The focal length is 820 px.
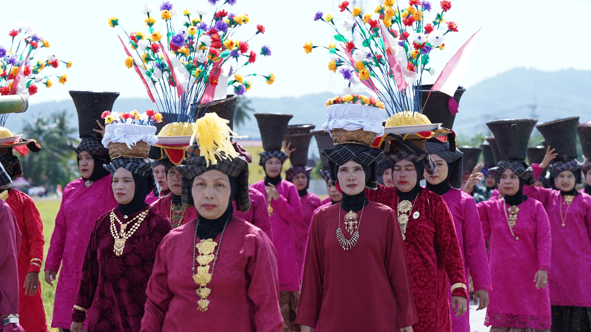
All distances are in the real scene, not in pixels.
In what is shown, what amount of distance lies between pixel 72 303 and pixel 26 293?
0.40 metres

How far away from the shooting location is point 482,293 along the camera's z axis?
20.4 feet

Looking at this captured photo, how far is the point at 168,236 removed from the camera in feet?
15.3

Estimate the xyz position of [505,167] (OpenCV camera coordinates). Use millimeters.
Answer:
(2167, 20, 8518)

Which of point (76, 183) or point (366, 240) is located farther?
point (76, 183)

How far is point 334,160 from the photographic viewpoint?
18.3ft

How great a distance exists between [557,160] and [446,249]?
4.53 meters

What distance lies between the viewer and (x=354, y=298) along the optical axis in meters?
5.33

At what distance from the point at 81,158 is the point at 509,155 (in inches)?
170

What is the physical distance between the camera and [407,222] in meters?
5.99

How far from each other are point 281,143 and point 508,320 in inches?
152

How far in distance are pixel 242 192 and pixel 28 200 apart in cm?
338

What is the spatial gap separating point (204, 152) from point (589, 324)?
649 centimetres

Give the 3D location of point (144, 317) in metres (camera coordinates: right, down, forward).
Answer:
(-0.83, 0.83, 4.48)

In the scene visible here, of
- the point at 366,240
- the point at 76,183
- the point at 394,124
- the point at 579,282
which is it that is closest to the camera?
the point at 366,240

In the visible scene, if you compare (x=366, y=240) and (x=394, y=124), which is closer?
(x=366, y=240)

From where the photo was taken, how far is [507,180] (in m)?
8.48

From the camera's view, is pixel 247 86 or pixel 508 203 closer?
pixel 247 86

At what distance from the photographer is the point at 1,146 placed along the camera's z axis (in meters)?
7.56

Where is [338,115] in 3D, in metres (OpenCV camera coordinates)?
(0.30, -0.35, 5.67)

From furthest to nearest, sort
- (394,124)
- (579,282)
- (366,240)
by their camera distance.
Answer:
(579,282) > (394,124) > (366,240)

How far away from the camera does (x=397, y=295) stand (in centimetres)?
536

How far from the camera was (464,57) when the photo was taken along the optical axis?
704 cm
